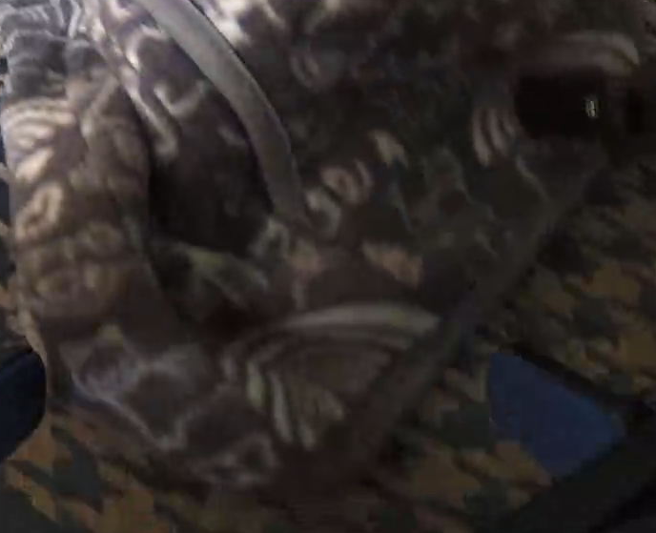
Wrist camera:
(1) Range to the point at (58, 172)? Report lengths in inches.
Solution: 5.8 in
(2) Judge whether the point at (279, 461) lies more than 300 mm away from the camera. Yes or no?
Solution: no
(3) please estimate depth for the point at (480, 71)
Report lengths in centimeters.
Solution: 18.5 cm
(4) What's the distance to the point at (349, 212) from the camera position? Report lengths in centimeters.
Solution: 17.3 cm
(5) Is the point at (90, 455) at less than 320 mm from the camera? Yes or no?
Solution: yes
